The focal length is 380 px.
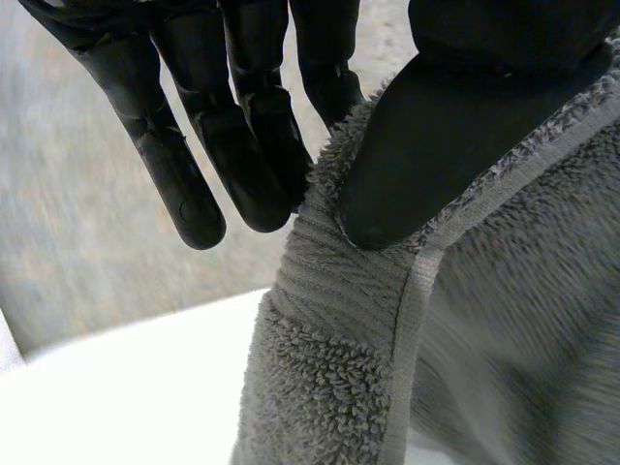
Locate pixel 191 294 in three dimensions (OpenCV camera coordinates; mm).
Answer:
(-197, 97, 624)

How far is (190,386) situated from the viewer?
0.407 m

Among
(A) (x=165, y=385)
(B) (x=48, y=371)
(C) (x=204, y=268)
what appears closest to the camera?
(A) (x=165, y=385)

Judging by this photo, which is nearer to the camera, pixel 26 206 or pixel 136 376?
pixel 136 376

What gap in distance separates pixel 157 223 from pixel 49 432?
0.307 metres

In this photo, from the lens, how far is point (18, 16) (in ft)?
1.668

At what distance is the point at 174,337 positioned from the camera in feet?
1.746

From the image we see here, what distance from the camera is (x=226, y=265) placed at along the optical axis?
62.9 cm

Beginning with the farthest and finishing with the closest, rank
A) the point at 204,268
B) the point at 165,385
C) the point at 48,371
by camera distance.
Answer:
the point at 204,268 → the point at 48,371 → the point at 165,385

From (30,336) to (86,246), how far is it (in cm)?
16.6

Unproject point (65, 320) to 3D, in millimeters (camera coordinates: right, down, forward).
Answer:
(-384, 132, 589)

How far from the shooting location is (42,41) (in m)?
0.519

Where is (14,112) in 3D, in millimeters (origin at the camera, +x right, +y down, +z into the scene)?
(-416, -172, 528)

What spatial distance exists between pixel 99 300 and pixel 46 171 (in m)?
0.208

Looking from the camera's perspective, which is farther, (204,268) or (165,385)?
(204,268)

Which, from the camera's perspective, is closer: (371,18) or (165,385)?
(165,385)

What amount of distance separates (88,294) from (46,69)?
1.085 ft

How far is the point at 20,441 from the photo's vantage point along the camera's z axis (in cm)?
37.3

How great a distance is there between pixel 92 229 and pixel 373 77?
50.6 centimetres

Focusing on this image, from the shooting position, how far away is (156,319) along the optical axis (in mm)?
612

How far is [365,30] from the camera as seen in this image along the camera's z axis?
609mm

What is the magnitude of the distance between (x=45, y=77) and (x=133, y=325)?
38.3 centimetres

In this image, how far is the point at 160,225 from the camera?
596 mm
